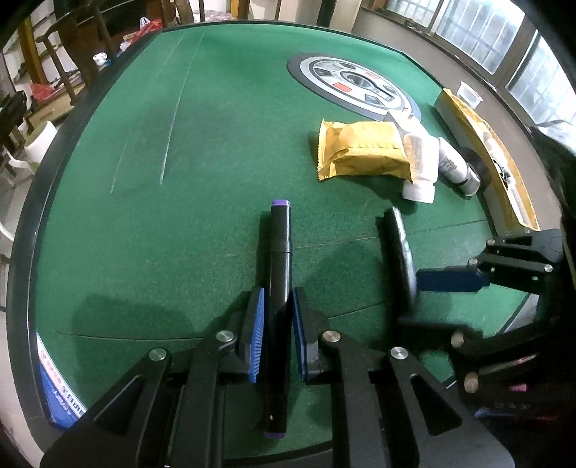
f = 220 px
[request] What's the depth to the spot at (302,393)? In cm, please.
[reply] 10.8 centimeters
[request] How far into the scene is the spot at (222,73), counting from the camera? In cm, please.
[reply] 22.9 centimeters
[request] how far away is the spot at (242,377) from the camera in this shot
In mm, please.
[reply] 63 millimeters
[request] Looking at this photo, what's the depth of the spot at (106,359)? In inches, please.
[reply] 3.8 inches
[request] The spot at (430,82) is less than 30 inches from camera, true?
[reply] yes
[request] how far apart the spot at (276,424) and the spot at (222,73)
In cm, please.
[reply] 35.4 centimeters
